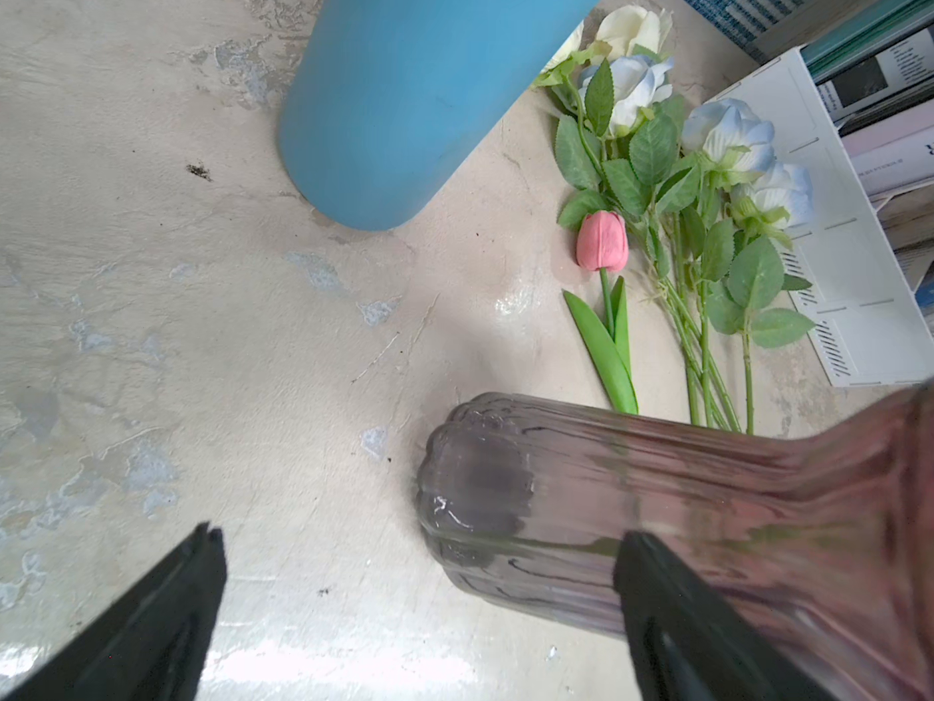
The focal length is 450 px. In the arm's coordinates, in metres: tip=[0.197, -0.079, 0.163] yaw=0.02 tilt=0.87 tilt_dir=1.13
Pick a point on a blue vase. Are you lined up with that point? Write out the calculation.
Blue vase: pixel (457, 0)
Going straight down, the gripper lands at: (286, 488)
Offset right in the picture ~ 0.009 m
Offset up in the picture ~ 0.140 m
Picture right, in the arm's axes = (cos(yaw), sin(yaw)) = (cos(0.02), sin(0.02)) = (1.000, 0.020)
Picture up, in the arm's axes = (-sin(yaw), cos(yaw)) = (-0.020, 1.000)
Move = offset right * picture right + offset up * picture up = 0.009 * (1.000, 0.020) + 0.140 * (-0.020, 1.000) = (0.006, 0.140) m
Target = tip + move = (0.197, -0.079) + (0.006, 0.140) = (0.203, 0.061) m
Distance to move = sqrt(0.006**2 + 0.140**2) = 0.140 m
Lined up (within 0.02 m)? 0.140 >= 0.02, so no
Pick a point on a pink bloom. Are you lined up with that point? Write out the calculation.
Pink bloom: pixel (603, 236)
Going straight down, the gripper lands at: (286, 488)
Offset right in the picture ~ 0.206 m
Offset up in the picture ~ 0.155 m
Picture right, in the arm's axes = (cos(yaw), sin(yaw)) = (cos(0.02), sin(0.02)) = (1.000, 0.020)
Picture up, in the arm's axes = (-sin(yaw), cos(yaw)) = (-0.020, 1.000)
Move = offset right * picture right + offset up * picture up = 0.206 * (1.000, 0.020) + 0.155 * (-0.020, 1.000) = (0.203, 0.159) m
Target = tip + move = (0.197, -0.079) + (0.203, 0.159) = (0.400, 0.080) m
Distance to move = sqrt(0.203**2 + 0.159**2) = 0.258 m
Lined up (within 0.02 m)? 0.258 >= 0.02, so no
